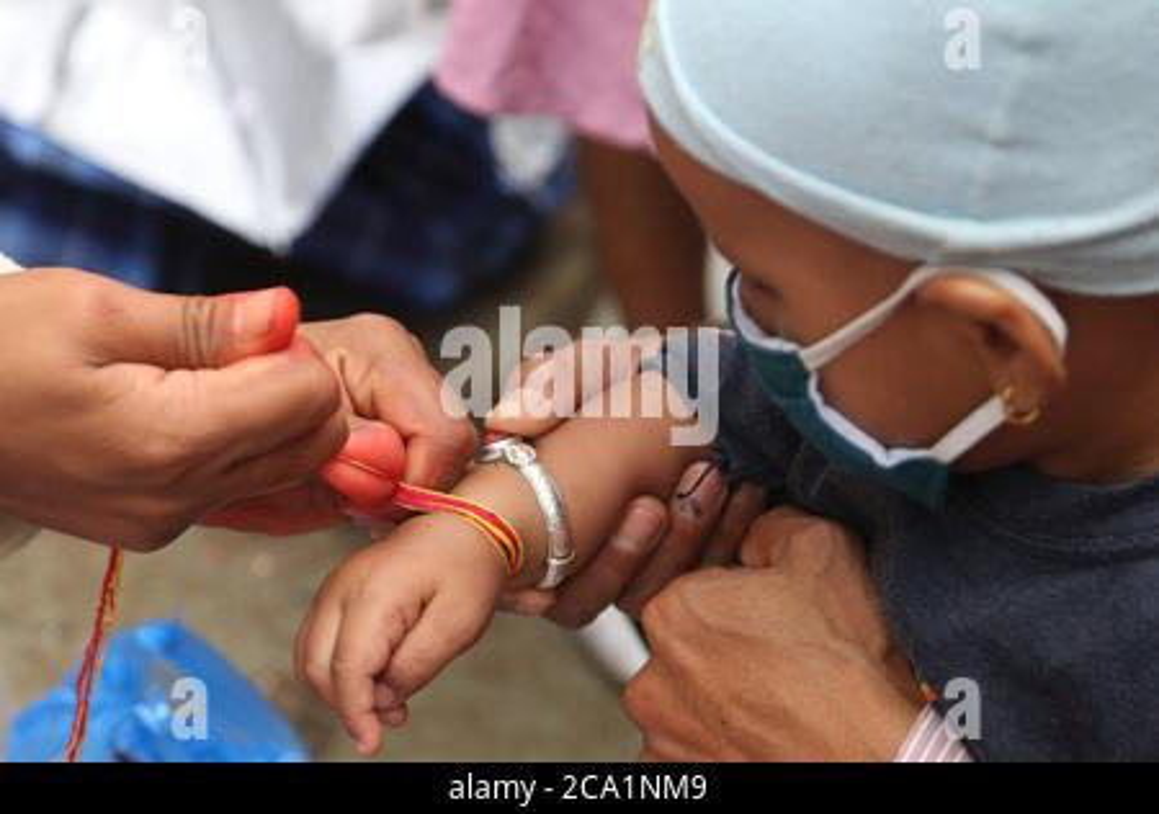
What's the depth of the silver bangle bracelet in this frame in cm? Leave out the unit.

81.3

What is the true length of the silver bangle bracelet, not its size in pixels in cm? Leave out the unit.

4.6

